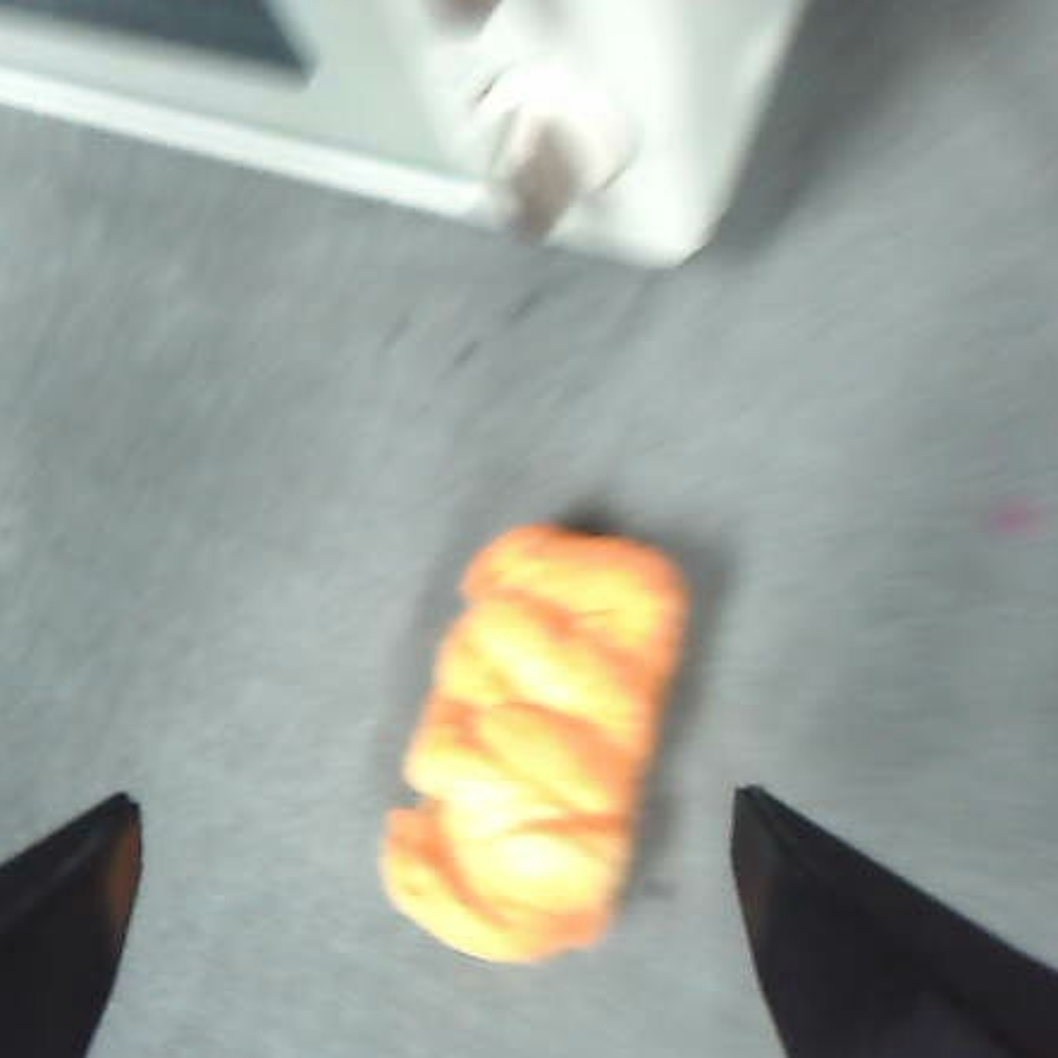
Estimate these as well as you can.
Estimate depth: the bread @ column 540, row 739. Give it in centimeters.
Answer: It's 26 centimeters away.
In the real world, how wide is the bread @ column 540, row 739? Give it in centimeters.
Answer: It's about 6 centimeters across.
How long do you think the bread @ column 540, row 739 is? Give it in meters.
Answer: Maybe 0.11 meters.
